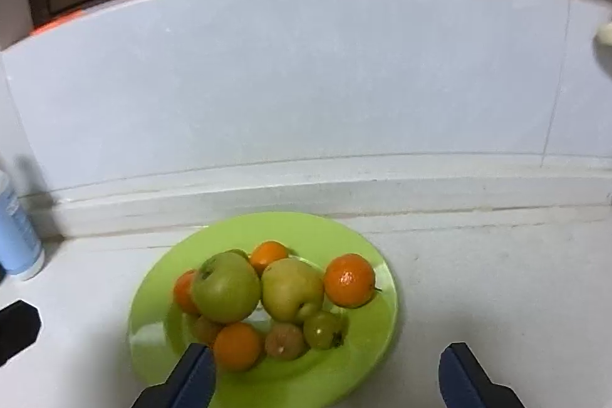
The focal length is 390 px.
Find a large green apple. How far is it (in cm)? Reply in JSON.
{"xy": [226, 282], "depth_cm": 25.9}
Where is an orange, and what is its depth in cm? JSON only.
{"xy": [347, 279], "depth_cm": 28.6}
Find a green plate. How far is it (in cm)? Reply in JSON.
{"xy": [275, 392], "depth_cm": 24.7}
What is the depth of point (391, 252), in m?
0.368
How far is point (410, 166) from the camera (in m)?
0.386
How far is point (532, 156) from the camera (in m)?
0.386
